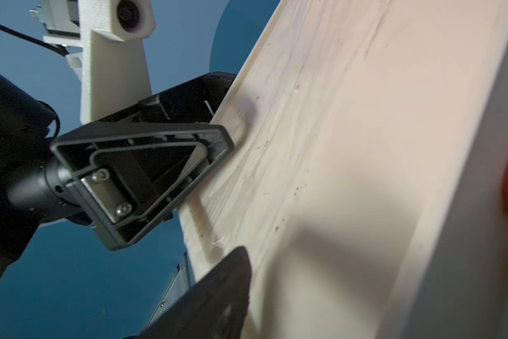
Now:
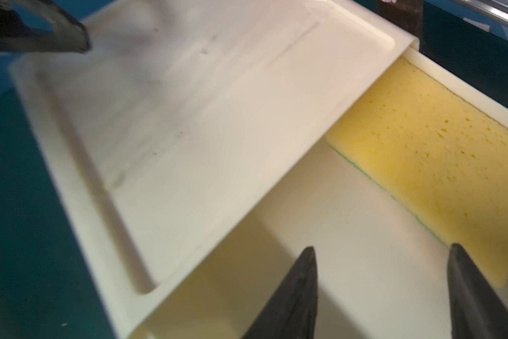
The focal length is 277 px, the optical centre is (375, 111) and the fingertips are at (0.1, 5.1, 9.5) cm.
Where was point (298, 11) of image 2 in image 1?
out of view
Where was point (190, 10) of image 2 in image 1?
[279, 62]
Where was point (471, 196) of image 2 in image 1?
out of view
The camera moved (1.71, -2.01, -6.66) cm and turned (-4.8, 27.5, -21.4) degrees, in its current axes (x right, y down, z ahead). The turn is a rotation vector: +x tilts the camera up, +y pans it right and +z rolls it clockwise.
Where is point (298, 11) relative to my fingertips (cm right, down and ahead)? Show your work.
Match in image 1: out of view, so can't triangulate
Depth by eye ≈ 20.8 cm
Right of the camera ≈ -5.8 cm
Down from the camera ≈ -7.0 cm
Offset = (right, down, depth) − fingertips = (-5.8, -7.0, 20.8) − (0.1, 5.1, 9.5) = (-5.9, -12.1, 11.3) cm
Between the fingers? no
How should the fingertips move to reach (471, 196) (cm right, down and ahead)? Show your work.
Match in image 1: out of view, so can't triangulate
Depth by eye ≈ 16.8 cm
Right of the camera ≈ 5.8 cm
Down from the camera ≈ 4.8 cm
Offset = (right, down, depth) − fingertips = (5.8, 4.8, 16.8) − (0.1, 5.1, 9.5) = (5.7, -0.3, 7.3) cm
Between the fingers? no
